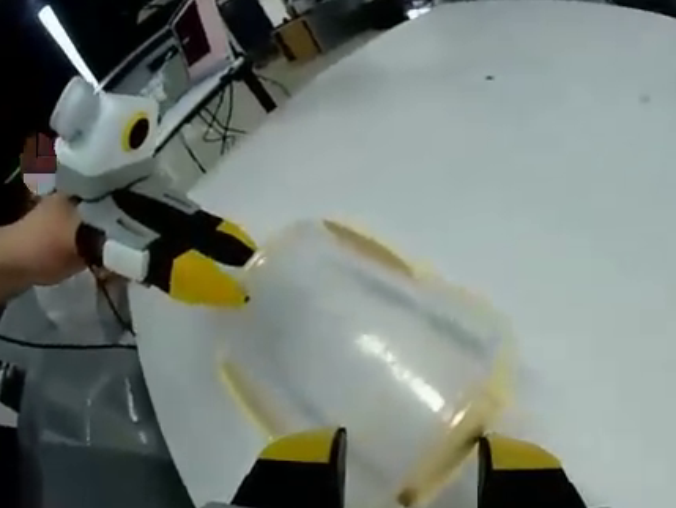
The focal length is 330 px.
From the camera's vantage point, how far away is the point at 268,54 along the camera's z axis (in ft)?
15.36

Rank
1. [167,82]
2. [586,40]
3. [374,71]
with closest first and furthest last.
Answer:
[586,40] < [374,71] < [167,82]

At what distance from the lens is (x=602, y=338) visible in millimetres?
145

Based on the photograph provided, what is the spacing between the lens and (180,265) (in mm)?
180

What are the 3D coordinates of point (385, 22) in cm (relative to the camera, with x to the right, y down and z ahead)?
(47.0, -320.7, 378.3)

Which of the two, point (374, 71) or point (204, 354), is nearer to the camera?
point (204, 354)

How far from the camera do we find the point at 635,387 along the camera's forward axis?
0.12 m

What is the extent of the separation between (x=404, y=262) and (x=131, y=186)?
8.90 inches

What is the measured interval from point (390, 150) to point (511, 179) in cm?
15.4

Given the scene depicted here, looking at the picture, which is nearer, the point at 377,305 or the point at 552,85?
the point at 377,305

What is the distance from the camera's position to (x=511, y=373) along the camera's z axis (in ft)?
0.54

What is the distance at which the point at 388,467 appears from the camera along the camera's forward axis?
16.8cm

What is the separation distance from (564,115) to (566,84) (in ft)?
0.28

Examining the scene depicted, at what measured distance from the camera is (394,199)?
1.018 ft

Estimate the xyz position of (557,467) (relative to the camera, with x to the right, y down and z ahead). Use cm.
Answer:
(5.8, 5.8, 6.2)

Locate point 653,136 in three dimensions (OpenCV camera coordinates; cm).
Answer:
(29.2, -12.9, 20.0)

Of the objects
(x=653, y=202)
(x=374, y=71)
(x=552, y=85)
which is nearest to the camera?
(x=653, y=202)

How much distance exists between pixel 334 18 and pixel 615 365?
5.04m

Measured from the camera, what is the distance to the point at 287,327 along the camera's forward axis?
279mm

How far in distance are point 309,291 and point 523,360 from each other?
0.608 ft

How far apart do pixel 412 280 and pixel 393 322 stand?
0.119ft

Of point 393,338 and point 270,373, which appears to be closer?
point 393,338

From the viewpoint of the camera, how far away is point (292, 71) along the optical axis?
13.138 ft
